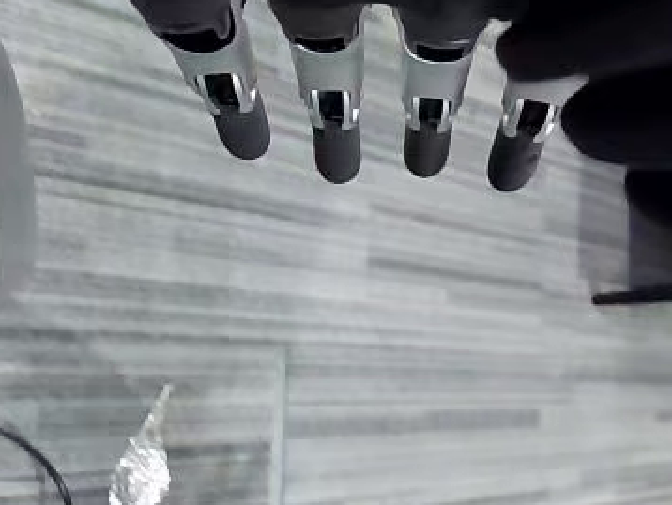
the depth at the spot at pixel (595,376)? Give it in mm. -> 926
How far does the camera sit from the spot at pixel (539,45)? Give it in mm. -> 72
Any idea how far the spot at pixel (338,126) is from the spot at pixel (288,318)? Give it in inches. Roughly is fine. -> 21
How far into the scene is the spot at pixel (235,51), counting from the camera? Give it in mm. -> 154
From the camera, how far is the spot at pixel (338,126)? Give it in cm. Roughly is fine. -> 18
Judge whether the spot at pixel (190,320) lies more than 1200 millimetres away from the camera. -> No
